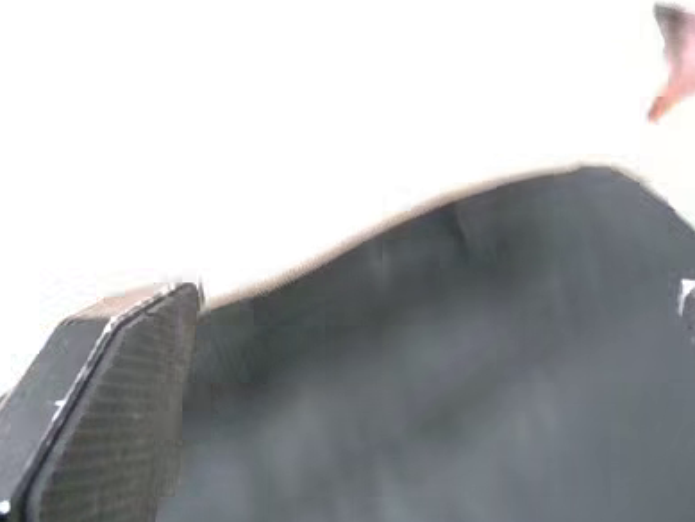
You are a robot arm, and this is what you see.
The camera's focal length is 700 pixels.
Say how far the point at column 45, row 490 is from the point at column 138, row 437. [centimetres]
approximately 2.0 centimetres
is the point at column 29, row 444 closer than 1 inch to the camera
no
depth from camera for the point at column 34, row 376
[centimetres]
approximately 7.3 centimetres
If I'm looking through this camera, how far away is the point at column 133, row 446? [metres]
approximately 0.081 metres
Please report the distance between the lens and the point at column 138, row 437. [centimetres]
approximately 8.3 centimetres
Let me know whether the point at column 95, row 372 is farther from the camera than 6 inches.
no
